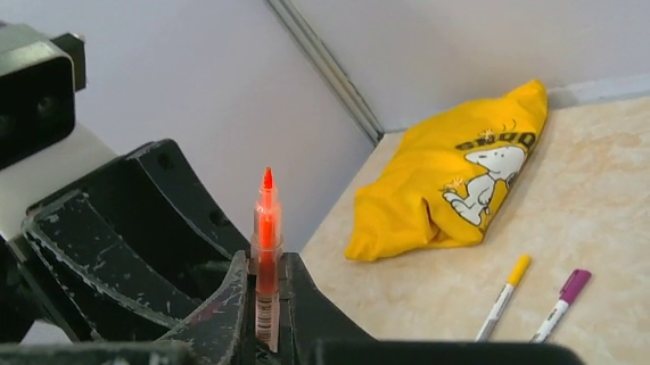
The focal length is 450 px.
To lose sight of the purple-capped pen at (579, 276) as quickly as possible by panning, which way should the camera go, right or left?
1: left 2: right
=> 1
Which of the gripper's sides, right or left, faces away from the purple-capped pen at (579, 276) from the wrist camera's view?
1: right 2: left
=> 2
